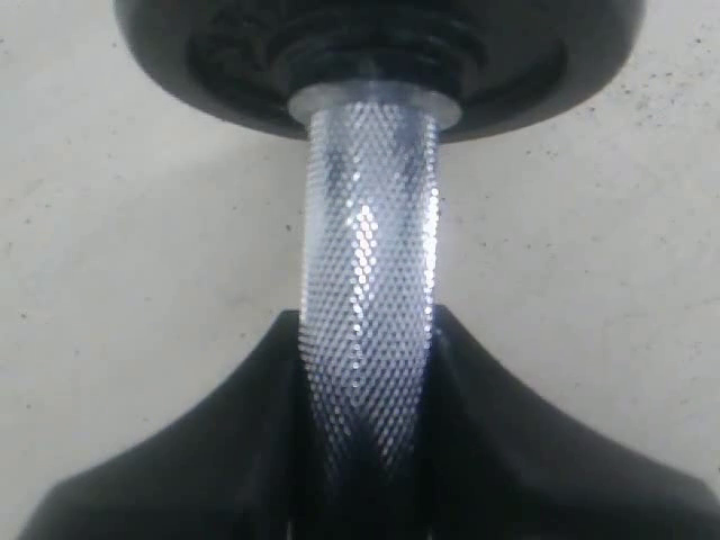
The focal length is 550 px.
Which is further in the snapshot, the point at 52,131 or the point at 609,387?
the point at 52,131

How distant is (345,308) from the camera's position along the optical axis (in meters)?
0.094

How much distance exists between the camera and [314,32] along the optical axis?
0.278ft

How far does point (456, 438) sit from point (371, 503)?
20mm

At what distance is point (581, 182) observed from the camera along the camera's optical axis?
0.496ft

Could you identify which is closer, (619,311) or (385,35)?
(385,35)

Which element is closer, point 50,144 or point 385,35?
point 385,35

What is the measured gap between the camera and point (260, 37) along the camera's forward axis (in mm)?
87

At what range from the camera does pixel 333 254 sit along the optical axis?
95 mm

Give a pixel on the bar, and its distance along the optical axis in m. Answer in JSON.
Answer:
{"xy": [370, 259], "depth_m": 0.094}

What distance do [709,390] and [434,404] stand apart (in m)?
0.090

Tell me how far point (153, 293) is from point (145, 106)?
5.6 centimetres

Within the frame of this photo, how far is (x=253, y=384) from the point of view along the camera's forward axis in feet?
0.286

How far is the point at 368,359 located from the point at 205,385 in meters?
0.079

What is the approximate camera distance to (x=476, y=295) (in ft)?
0.496

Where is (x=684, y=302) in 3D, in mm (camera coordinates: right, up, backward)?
(85, -15, -146)

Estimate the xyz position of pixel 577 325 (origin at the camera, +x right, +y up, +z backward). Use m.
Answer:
(0.058, -0.021, -0.148)

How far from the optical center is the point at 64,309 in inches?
6.37
